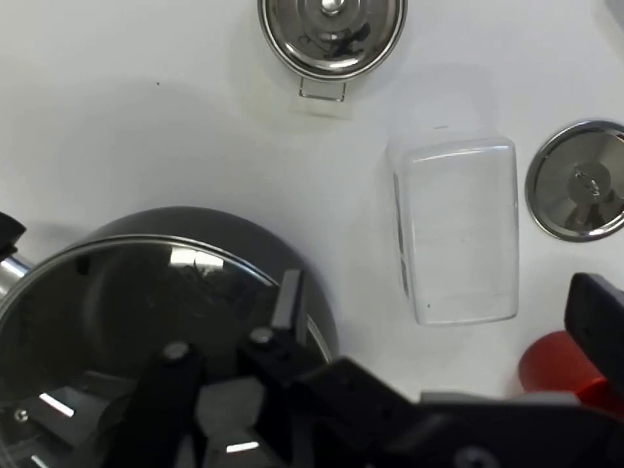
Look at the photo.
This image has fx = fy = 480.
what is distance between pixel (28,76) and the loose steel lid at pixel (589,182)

45.2 cm

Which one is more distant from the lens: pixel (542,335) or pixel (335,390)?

Pixel (542,335)

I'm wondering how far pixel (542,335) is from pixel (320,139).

26.4 cm

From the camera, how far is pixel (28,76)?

38.7 cm

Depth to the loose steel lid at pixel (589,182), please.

37.4 cm

